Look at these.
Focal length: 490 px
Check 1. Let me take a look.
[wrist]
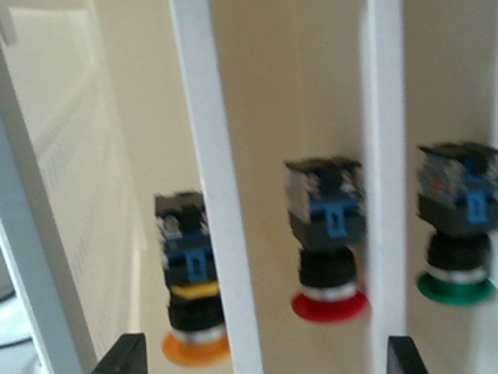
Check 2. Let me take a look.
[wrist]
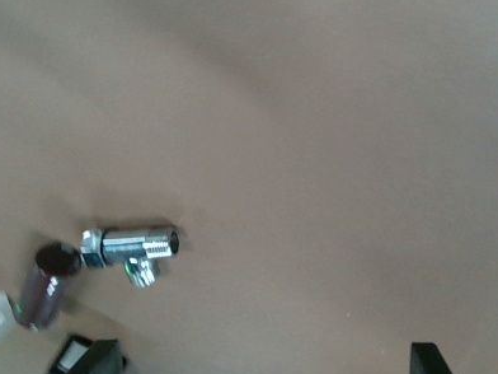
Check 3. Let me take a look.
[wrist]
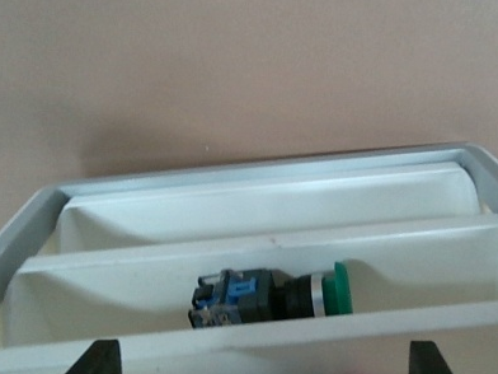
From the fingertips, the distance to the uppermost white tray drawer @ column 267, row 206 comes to 0.153 meters.
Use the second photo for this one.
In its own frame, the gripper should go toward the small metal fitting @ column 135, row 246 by 0.090 meters left and 0.011 meters up.
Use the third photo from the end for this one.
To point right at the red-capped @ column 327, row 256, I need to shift 0.025 meters right and 0.021 meters up.
